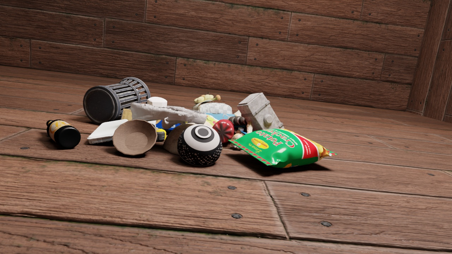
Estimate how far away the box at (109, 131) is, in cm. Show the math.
Edges: (89, 143), (128, 120)
True span: about 14.0 cm
Span in the image = sqrt((128 - 89)^2 + (143 - 120)^2) = 45 px
Focal length: about 320 px
Distance from the camera = focal length * true span / span in the image = 320 * 14.0 / 45 = 99.6 cm
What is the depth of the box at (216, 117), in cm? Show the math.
Edges: (205, 123), (247, 123)
True span: about 18.1 cm
Span in the image = 247 - 205 = 42 px
Distance from the camera = focal length * true span / span in the image = 320 * 18.1 / 42 = 137.9 cm
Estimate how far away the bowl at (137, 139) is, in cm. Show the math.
Edges: (112, 137), (157, 137)
True span: about 12.1 cm
Span in the image = 157 - 112 = 45 px
Distance from the camera = focal length * true span / span in the image = 320 * 12.1 / 45 = 86.0 cm
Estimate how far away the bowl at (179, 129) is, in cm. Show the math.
Edges: (192, 123), (169, 152)
True span: about 11.3 cm
Span in the image = sqrt((192 - 169)^2 + (152 - 123)^2) = 37 px
Distance from the camera = focal length * true span / span in the image = 320 * 11.3 / 37 = 97.7 cm
